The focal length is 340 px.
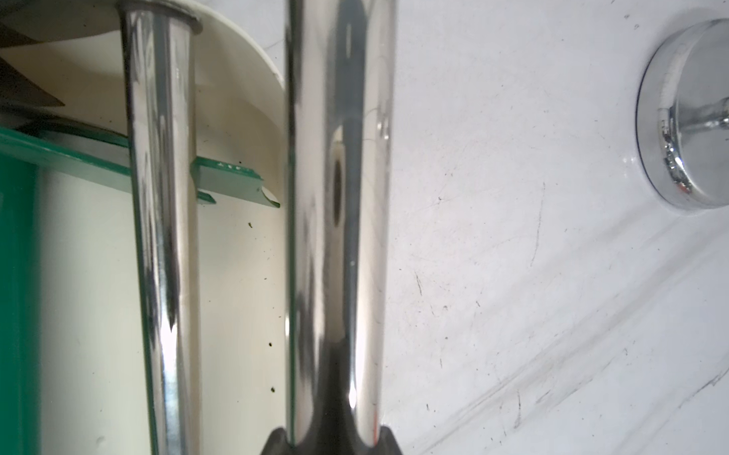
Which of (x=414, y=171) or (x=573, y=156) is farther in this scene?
(x=573, y=156)

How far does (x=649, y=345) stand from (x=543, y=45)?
264 mm

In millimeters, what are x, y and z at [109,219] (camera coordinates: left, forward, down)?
(142, 177, -4)

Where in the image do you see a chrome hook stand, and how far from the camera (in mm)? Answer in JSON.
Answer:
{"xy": [709, 115], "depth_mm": 317}

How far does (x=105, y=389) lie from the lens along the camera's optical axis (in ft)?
0.568

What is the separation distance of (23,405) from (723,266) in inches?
21.71

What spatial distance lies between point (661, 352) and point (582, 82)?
0.240 m

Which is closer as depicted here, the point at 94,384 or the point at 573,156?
the point at 94,384

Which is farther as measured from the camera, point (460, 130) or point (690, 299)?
point (690, 299)

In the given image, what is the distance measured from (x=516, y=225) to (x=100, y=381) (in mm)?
297

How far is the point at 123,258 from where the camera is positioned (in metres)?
0.179

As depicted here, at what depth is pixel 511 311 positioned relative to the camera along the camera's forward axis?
0.895 feet

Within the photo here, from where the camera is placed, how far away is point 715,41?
0.323m

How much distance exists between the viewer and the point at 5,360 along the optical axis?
0.433 feet

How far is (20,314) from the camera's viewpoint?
0.139 metres

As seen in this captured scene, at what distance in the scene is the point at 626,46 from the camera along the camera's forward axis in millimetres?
320

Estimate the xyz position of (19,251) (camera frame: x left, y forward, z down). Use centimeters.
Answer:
(16.1, 14.3, 1.0)

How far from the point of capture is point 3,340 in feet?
0.436

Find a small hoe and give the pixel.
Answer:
(339,204)
